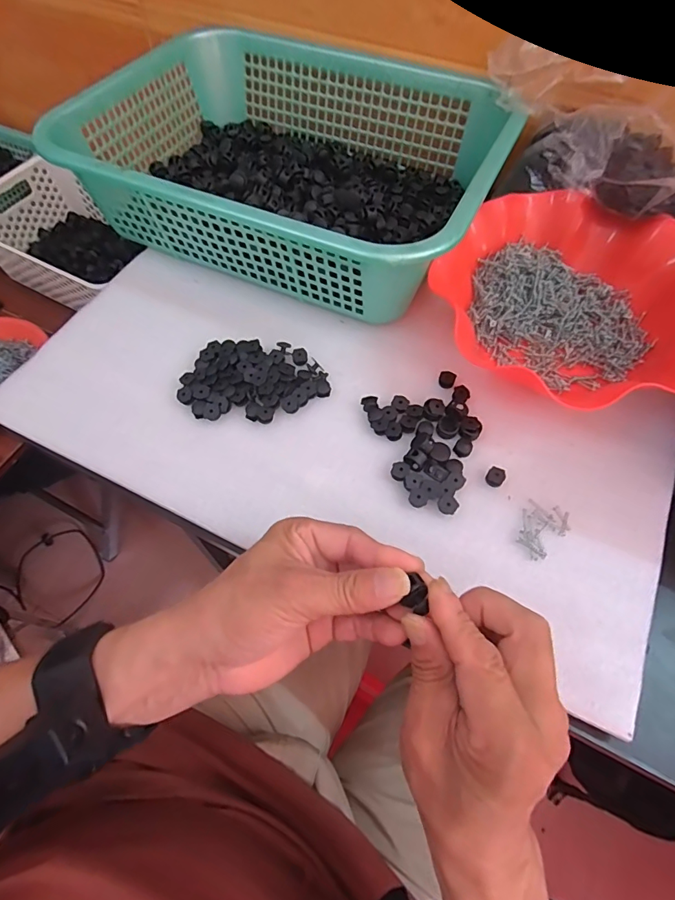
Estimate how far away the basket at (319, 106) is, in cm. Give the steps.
Endpoints: (68, 99), (464, 235)
Physical size ≈ 40.9 cm
Size in the image = √((464 − 68)² + (235 − 99)²) = 419 px
Focal length ≈ 460 px
Distance = focal length × physical size / size in the image = 460 × 40.9 / 419 = 44.9 cm
